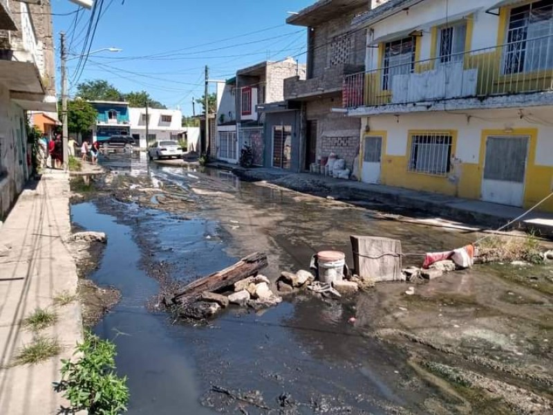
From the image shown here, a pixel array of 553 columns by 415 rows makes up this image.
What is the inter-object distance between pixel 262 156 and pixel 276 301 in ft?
81.0

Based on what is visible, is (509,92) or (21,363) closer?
(21,363)

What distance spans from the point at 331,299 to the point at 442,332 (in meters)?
1.61

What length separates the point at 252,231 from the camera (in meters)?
10.7

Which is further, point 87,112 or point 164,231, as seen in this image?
point 87,112

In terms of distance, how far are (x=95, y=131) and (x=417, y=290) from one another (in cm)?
6343

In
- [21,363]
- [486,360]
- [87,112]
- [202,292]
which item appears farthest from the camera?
[87,112]

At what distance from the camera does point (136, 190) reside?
58.7 feet

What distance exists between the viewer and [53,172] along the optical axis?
74.2ft

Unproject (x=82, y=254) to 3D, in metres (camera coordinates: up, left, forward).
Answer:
(-0.90, 3.69, 8.31)

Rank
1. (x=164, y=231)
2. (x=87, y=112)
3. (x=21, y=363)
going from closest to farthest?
1. (x=21, y=363)
2. (x=164, y=231)
3. (x=87, y=112)

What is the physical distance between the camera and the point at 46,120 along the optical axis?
29234mm

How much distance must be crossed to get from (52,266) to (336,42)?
19479 mm

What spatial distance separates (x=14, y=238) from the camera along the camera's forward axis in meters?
8.66

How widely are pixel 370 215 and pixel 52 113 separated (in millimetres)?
30236

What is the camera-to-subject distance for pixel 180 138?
61.2 metres

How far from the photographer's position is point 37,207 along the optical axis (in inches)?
482

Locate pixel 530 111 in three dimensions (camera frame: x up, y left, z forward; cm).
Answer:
(271, -720, 1236)

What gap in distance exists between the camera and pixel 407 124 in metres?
17.4

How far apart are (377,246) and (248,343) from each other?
10.0 feet

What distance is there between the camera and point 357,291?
6637 millimetres

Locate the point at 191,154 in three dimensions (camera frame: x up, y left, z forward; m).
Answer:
(5.80, 9.36, 47.81)

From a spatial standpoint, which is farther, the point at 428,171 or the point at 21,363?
the point at 428,171
